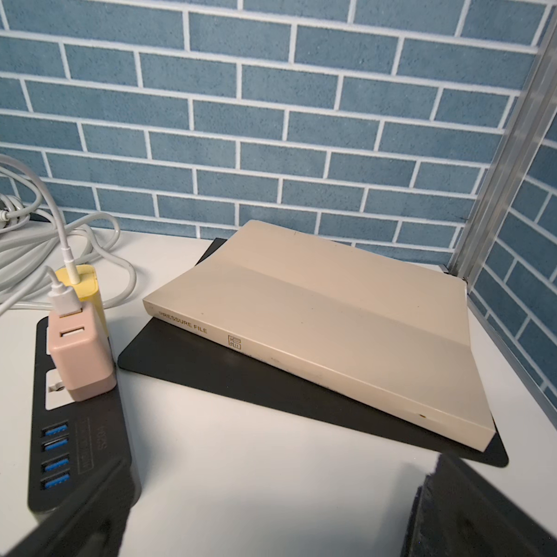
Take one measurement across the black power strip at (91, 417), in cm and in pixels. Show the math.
Real size ≈ 5.7 cm
Edges: (32, 415), (124, 419)
Size in the image = √((124 − 32)² + (419 − 415)²) = 92 px
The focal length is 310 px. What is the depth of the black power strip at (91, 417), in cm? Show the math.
Depth = focal length × real size ÷ size in the image = 310 × 5.7 ÷ 92 = 19.2 cm
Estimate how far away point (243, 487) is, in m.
0.200
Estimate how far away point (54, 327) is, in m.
0.190
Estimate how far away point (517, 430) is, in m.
0.254
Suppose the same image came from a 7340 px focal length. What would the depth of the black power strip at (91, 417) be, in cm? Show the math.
Depth = focal length × real size ÷ size in the image = 7340 × 5.7 ÷ 92 = 454.8 cm
